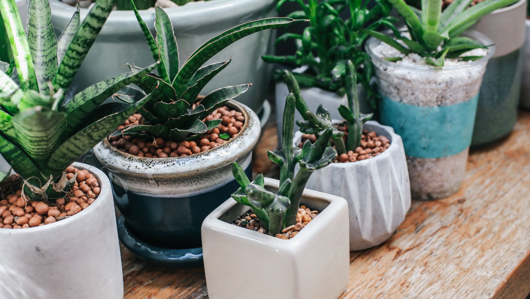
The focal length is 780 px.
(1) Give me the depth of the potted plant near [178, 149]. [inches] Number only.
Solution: 19.4
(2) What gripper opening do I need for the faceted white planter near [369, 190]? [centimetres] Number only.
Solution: 8.3
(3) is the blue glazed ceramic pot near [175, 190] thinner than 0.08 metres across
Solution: no
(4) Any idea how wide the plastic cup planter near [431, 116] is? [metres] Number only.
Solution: 0.096
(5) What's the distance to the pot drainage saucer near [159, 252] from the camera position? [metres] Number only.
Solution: 0.515
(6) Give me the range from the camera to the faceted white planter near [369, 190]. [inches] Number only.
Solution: 20.3
